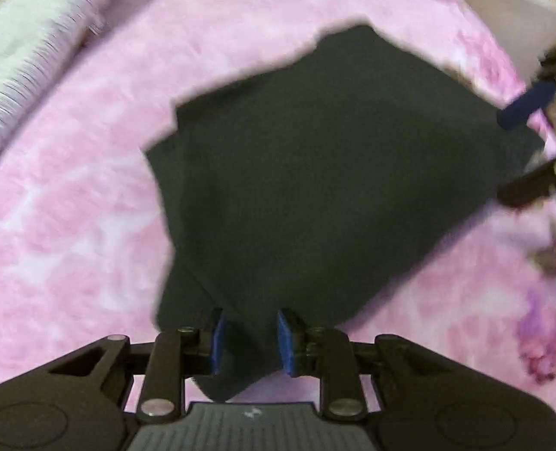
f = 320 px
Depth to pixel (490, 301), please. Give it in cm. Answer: 16.7
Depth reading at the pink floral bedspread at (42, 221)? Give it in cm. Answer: 28.8
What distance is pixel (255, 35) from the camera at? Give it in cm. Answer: 43.1
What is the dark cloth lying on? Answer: A pink and white patterned fabric
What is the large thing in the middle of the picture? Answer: A piece of dark cloth
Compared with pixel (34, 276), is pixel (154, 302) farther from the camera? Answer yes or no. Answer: no
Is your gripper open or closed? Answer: Your gripper is open, with a gap between its two fingertips.
